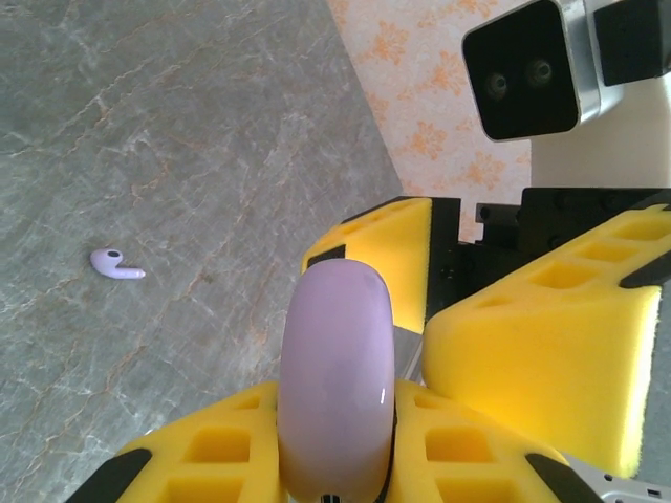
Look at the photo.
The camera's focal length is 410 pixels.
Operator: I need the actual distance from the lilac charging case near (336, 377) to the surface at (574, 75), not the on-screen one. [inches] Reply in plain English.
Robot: The distance from the lilac charging case near (336, 377) to the surface at (574, 75) is 4.7 inches.
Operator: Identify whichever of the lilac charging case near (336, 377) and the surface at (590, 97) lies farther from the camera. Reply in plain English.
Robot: When the lilac charging case near (336, 377) and the surface at (590, 97) are compared by camera distance, the farther is the surface at (590, 97).
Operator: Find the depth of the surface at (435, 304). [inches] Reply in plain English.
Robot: The camera's distance to the surface at (435, 304) comes out to 6.9 inches.
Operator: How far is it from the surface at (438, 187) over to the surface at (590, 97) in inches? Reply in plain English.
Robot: The surface at (438, 187) and the surface at (590, 97) are 20.0 inches apart.
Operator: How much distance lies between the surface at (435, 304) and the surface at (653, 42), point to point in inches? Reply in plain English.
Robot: Measured point to point, the surface at (435, 304) and the surface at (653, 42) are 4.4 inches apart.
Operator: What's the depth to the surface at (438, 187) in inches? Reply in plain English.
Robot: The range from the camera to the surface at (438, 187) is 24.6 inches.
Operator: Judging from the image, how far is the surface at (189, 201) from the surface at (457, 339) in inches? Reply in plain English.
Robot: The straight-line distance between the surface at (189, 201) and the surface at (457, 339) is 9.8 inches.
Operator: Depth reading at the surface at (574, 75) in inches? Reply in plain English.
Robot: The surface at (574, 75) sits 4.9 inches from the camera.
